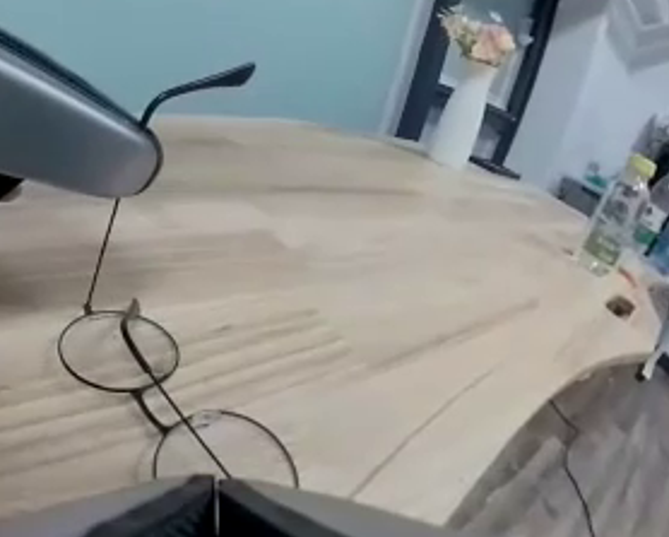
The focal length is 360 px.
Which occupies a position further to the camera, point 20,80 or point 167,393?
point 167,393

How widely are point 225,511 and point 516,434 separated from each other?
0.167m

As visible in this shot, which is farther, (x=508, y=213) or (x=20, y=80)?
(x=508, y=213)

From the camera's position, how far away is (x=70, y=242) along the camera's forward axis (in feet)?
0.624

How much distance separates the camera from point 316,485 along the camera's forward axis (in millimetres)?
126

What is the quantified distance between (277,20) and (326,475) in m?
1.083

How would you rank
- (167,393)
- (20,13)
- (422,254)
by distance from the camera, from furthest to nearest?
(20,13) → (422,254) → (167,393)

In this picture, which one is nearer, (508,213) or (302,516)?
(302,516)

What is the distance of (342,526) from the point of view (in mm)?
75

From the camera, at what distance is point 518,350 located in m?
0.265

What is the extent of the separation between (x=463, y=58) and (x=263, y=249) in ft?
2.434

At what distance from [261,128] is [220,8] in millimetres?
420

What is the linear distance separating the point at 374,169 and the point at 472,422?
47.8 centimetres

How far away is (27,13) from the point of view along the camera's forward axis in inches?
19.15

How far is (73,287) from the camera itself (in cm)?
15.8

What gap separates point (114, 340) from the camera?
14.1 cm

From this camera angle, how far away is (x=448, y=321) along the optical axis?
26.4 cm

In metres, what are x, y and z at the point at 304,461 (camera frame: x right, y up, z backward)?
(-0.008, -0.075, -0.132)

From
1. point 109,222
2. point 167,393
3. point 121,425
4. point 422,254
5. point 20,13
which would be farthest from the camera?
point 20,13

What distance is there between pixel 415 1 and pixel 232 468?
1522 mm

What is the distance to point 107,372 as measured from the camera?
0.414 feet

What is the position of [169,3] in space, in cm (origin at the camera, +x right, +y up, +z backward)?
(-32.8, 62.5, -68.9)

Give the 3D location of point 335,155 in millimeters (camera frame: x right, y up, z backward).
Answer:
(7, 189, -620)
